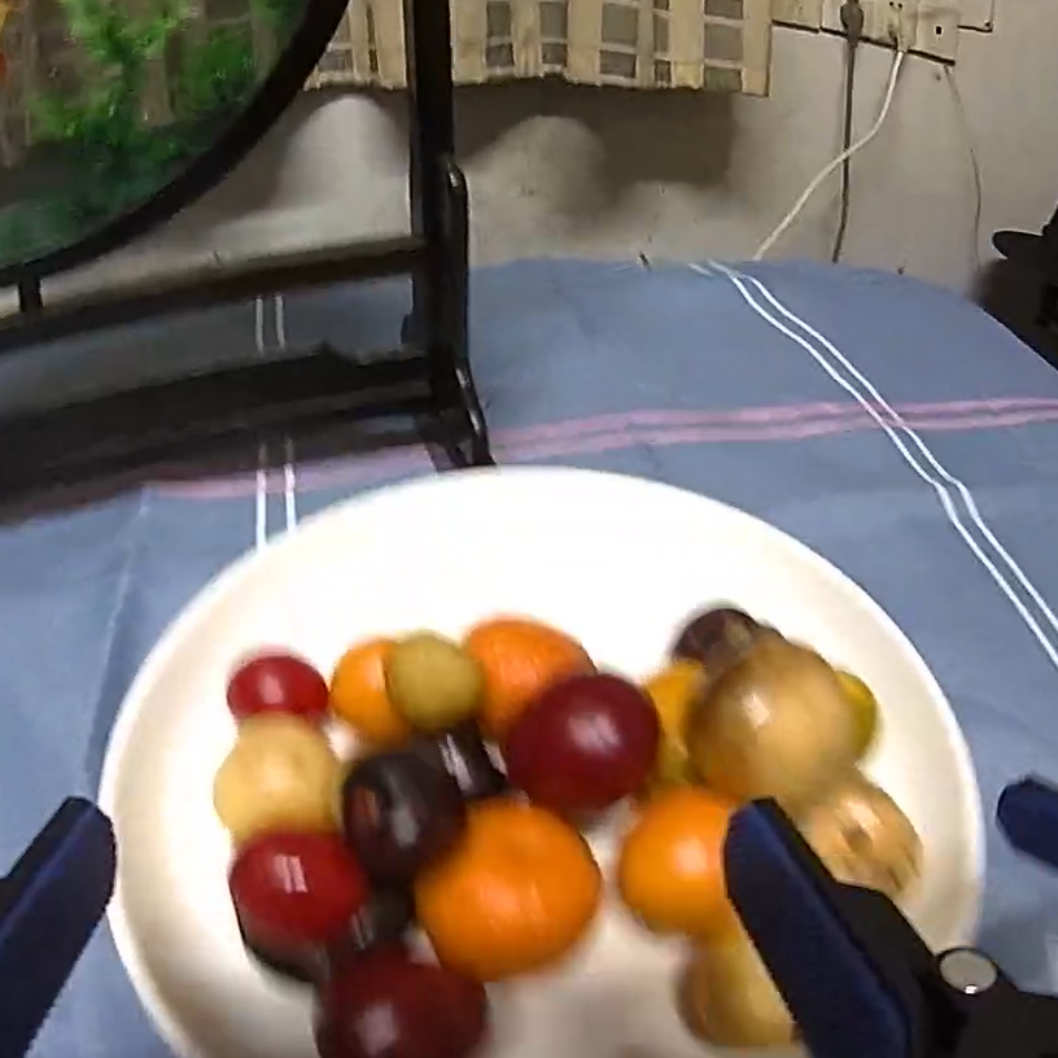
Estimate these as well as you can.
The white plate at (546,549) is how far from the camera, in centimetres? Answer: 29.3 cm
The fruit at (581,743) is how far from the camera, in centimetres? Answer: 18.9 cm
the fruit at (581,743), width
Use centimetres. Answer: 3.8 cm
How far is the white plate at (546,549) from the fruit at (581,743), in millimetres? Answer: 117 mm
